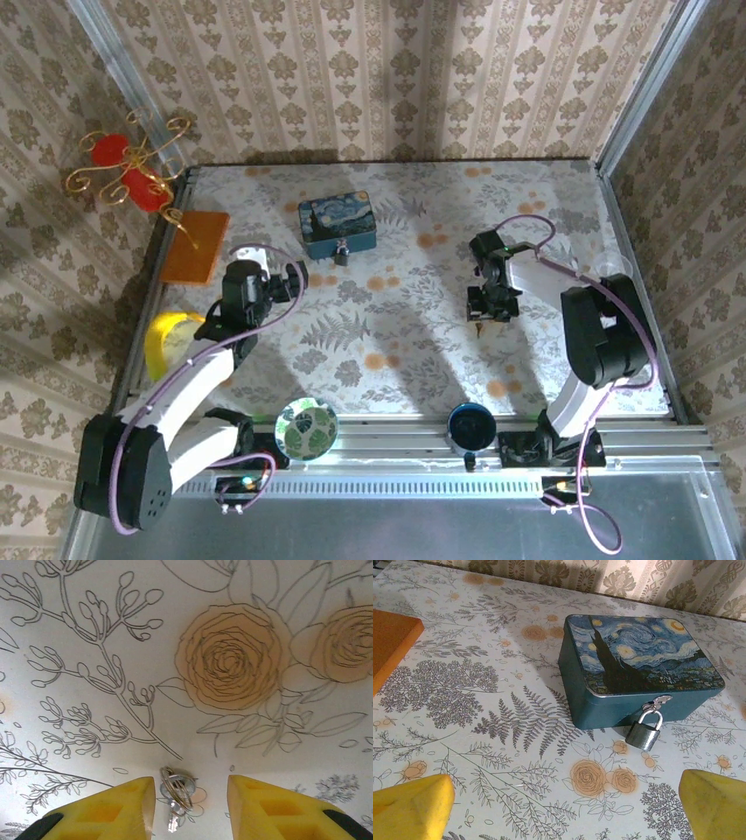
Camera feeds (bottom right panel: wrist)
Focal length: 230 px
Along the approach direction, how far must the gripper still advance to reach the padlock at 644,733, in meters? 0.151
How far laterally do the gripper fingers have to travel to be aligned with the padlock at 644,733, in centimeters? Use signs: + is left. -9.4
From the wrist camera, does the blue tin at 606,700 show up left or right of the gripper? right
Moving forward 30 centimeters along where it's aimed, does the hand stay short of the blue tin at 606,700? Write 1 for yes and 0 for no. 0
